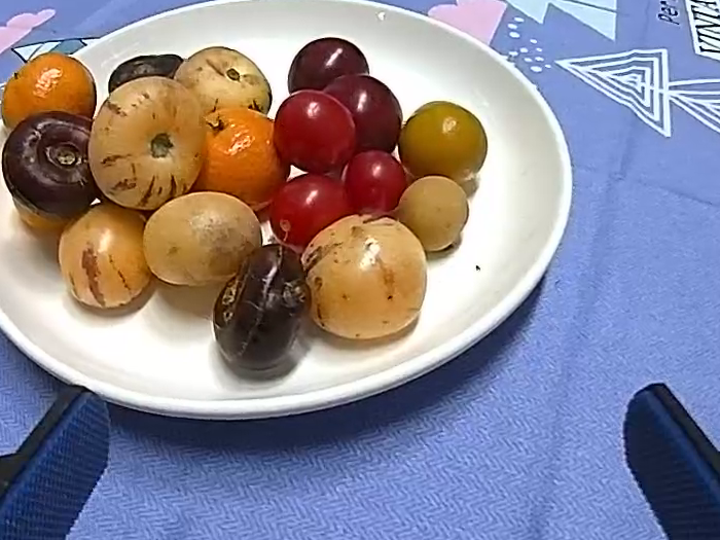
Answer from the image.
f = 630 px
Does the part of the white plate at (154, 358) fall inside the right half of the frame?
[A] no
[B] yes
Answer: [A]
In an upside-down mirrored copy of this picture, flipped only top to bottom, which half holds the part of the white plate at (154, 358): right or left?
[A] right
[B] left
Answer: [B]
